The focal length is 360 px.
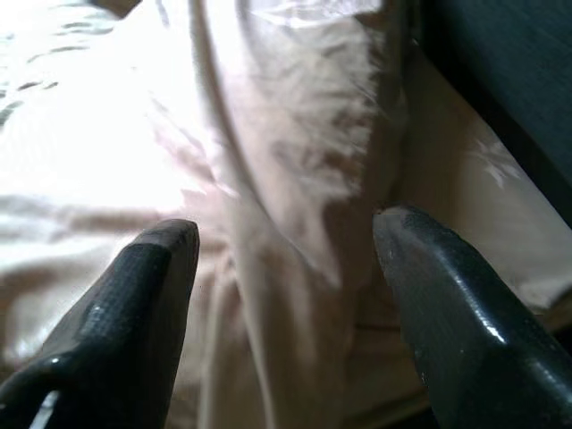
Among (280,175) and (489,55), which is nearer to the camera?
(280,175)

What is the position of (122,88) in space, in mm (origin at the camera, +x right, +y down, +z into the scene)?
(-147, -114, 327)

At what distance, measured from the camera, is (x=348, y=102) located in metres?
0.288

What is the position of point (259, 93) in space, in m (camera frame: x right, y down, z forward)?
(-0.019, -0.099, 0.297)

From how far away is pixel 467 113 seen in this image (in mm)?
462

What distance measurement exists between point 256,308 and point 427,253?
130mm

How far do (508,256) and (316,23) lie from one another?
0.964ft

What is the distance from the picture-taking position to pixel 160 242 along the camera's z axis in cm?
7.7

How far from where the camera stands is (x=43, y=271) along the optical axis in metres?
0.216

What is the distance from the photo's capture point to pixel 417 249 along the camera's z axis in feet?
0.249

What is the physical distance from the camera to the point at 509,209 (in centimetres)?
37.5

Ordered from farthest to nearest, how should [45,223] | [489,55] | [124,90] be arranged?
[489,55], [124,90], [45,223]

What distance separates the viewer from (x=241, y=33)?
1.169 ft

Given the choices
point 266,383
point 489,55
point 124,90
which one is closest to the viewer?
point 266,383

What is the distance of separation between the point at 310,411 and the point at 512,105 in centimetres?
41.1

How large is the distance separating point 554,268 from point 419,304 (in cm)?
35.0

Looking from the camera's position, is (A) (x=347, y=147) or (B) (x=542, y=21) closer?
(A) (x=347, y=147)

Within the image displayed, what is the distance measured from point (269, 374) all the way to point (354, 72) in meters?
0.248

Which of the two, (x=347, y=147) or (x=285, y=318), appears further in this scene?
(x=347, y=147)

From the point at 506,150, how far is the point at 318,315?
358 mm

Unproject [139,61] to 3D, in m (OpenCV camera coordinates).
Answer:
(-0.143, -0.152, 0.356)

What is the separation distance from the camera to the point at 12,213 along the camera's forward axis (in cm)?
24.5

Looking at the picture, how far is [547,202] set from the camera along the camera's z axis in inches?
15.11
